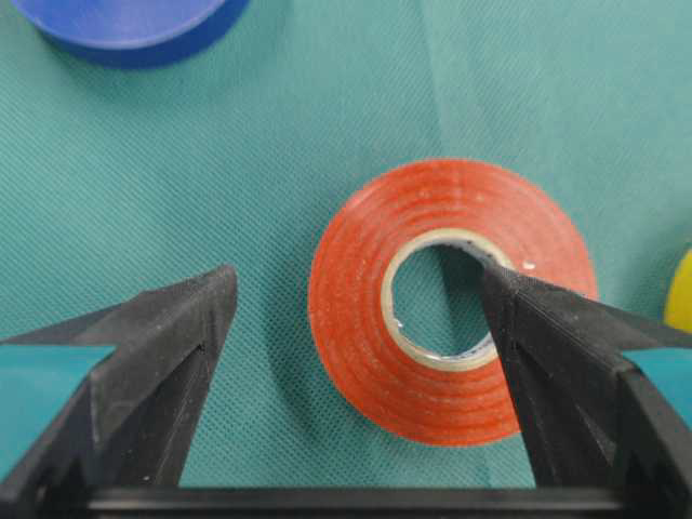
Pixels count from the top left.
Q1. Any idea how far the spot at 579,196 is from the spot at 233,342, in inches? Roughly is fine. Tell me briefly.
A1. The segment joining the spot at 579,196 and the spot at 233,342 has a length of 4in.

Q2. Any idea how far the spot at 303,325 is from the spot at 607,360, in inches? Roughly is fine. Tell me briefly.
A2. The segment joining the spot at 303,325 and the spot at 607,360 has a length of 4in.

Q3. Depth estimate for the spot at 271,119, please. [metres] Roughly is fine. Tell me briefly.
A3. The estimated depth of the spot at 271,119 from the camera is 0.20m.

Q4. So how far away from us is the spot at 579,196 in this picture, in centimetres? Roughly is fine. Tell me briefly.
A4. The spot at 579,196 lies at roughly 20cm from the camera.

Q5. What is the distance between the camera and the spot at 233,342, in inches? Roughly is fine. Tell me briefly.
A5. Looking through the camera, the spot at 233,342 is about 8in away.

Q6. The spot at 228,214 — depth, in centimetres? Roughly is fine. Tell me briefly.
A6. The spot at 228,214 appears at a camera distance of 20cm.

